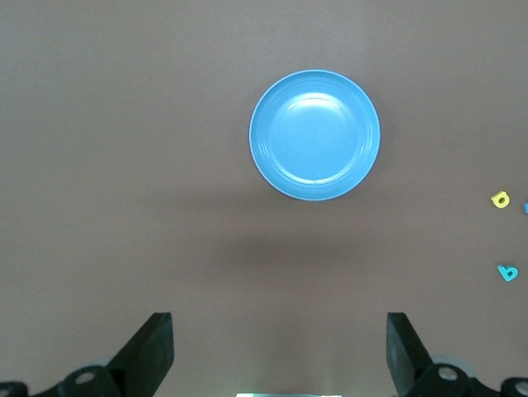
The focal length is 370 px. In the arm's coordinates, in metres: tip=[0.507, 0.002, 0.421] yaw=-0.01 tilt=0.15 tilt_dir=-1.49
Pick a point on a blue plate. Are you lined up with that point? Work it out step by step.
Blue plate: pixel (314, 134)
Spot straight below the gripper: (292, 161)
Error right in the picture ≈ 0.034 m
Error up in the picture ≈ 0.041 m
Picture right, in the arm's axes = (cos(yaw), sin(yaw)) = (cos(-0.01), sin(-0.01)) = (1.000, -0.010)
Picture up, in the arm's axes = (-sin(yaw), cos(yaw)) = (0.010, 1.000)
Move = error right · picture right + error up · picture up = 0.034 · (1.000, -0.010) + 0.041 · (0.010, 1.000) = (0.034, 0.041) m
Target = tip + move = (0.507, 0.002) + (0.034, 0.041) = (0.541, 0.043) m
Length of the move = √(0.034² + 0.041²) = 0.053 m
Lined up (within 0.02 m)? 0.053 ≥ 0.02, so no
